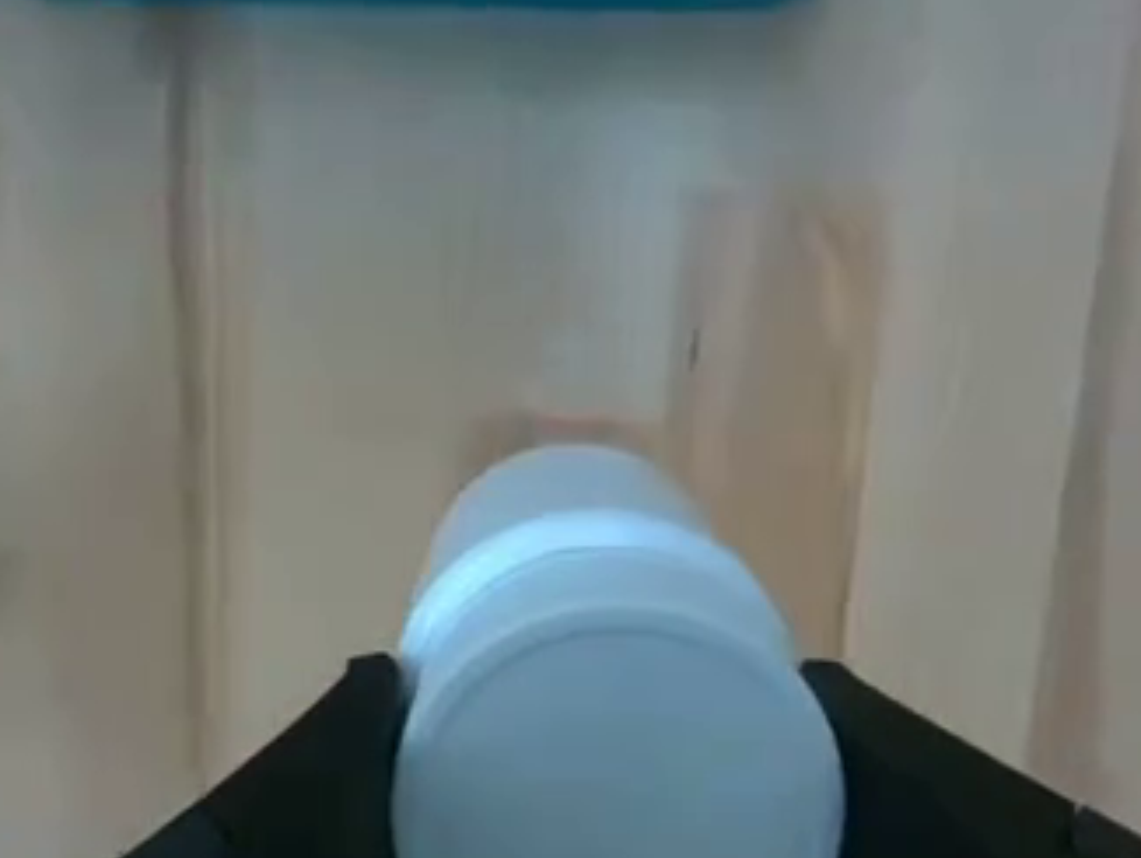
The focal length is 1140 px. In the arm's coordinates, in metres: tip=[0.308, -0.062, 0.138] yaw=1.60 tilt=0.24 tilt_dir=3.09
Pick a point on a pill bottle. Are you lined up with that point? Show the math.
Pill bottle: pixel (614, 765)
Where the gripper would land: (600, 713)
Gap right in the picture ≈ -0.001 m
Gap up in the picture ≈ 0.002 m
Picture right, in the arm's axes = (cos(yaw), sin(yaw)) = (cos(1.60), sin(1.60)) = (-0.029, 1.000)
Picture up, in the arm's axes = (-sin(yaw), cos(yaw)) = (-1.000, -0.029)
Move = gap right · picture right + gap up · picture up = -0.001 · (-0.029, 1.000) + 0.002 · (-1.000, -0.029) = (-0.002, -0.001) m
New position = tip + move = (0.308, -0.062) + (-0.002, -0.001) = (0.306, -0.063) m
Length of the move = √((-0.002)² + (-0.001)²) = 0.002 m
Lined up (within 0.02 m)? 0.002 < 0.02, so yes
